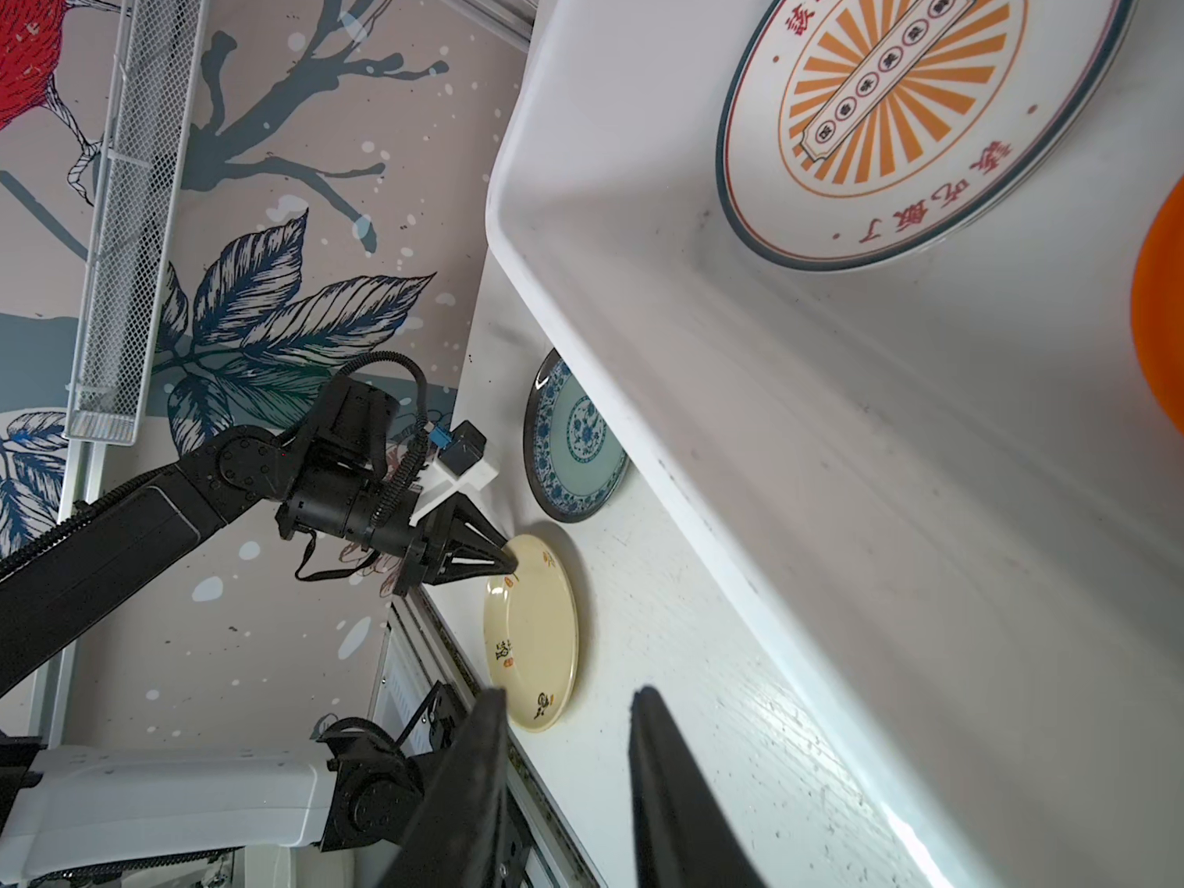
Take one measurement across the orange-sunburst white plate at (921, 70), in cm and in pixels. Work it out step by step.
Physical span ≈ 17.3 cm
Edges: (723, 110), (1078, 110)
Span in pixels = 1078 − 723 = 355 px
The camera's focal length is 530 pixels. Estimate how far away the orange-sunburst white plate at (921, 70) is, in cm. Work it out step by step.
Depth = focal length × physical span ÷ span in pixels = 530 × 17.3 ÷ 355 = 25.8 cm
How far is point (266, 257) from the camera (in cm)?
60.3
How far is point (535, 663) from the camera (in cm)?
46.7
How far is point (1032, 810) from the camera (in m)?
0.113
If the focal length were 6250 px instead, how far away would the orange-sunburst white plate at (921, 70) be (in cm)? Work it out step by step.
Depth = focal length × physical span ÷ span in pixels = 6250 × 17.3 ÷ 355 = 304.6 cm
